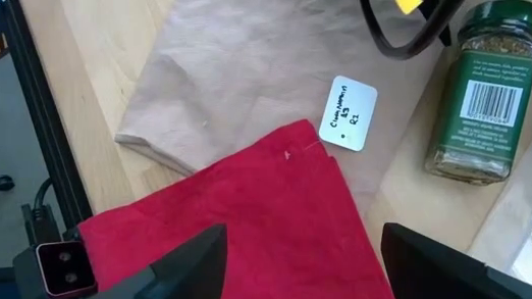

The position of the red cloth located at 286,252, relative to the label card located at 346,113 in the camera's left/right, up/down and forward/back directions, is 45 millimeters left, 103 millimeters down and 0 millimeters forward.
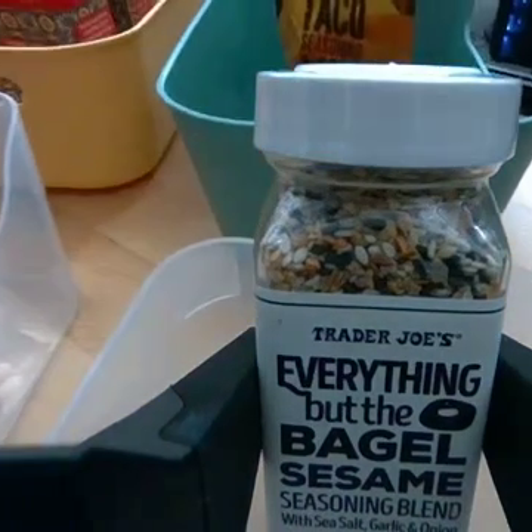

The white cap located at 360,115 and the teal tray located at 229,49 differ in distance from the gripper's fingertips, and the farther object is the teal tray.
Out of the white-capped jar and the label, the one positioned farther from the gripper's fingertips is the white-capped jar.
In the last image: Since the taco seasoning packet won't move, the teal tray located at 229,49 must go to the right in the image to meet it.
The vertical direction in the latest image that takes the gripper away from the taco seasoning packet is down.
